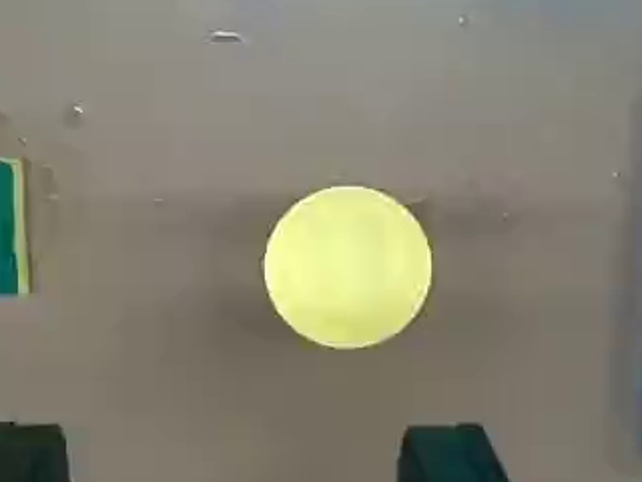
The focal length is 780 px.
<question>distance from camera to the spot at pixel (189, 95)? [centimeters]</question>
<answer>Its depth is about 57.1 centimeters.</answer>
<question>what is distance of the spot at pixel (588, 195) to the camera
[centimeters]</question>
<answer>Depth: 59.6 centimeters.</answer>
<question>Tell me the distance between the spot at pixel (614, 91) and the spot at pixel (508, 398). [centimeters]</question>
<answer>Somewhere around 25.2 centimeters.</answer>
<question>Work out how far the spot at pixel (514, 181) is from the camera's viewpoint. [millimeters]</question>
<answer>592 millimeters.</answer>
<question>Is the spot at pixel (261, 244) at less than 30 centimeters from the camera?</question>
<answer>no</answer>
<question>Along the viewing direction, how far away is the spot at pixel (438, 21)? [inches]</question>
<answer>Roughly 22.2 inches from the viewpoint.</answer>
